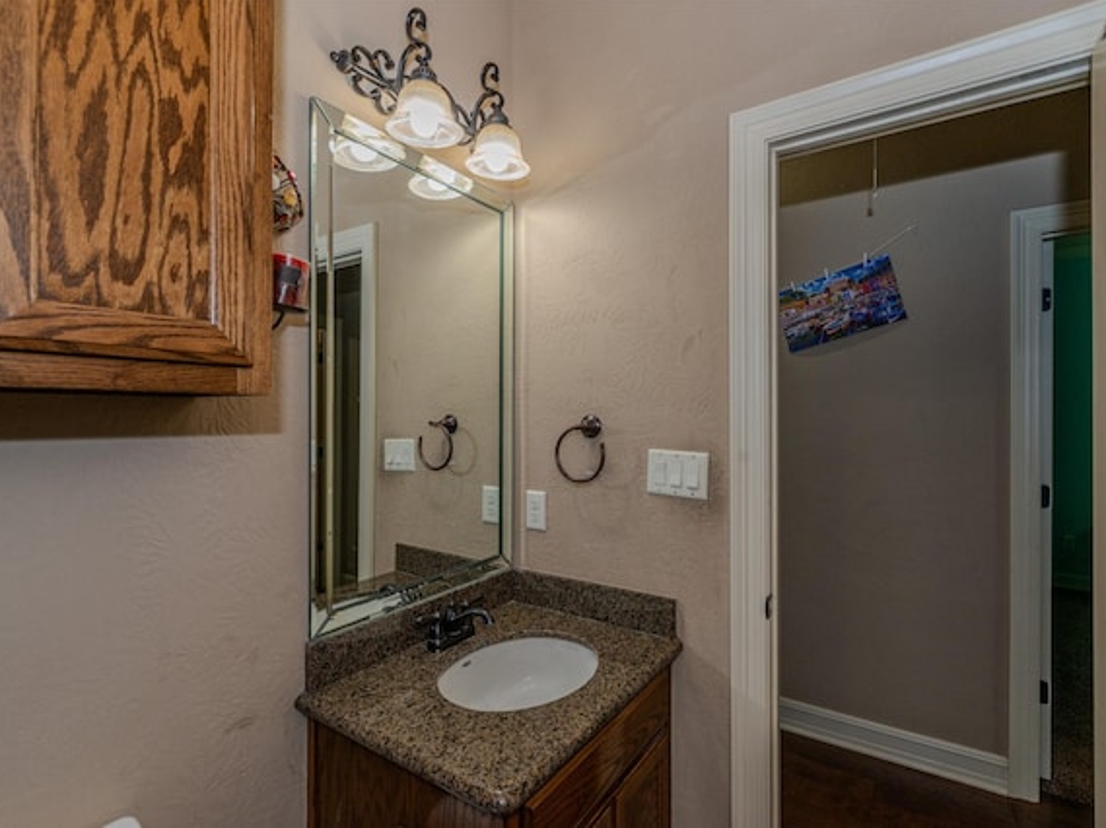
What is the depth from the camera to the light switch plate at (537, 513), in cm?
163.0
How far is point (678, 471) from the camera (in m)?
1.39
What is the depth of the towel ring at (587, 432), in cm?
153.3
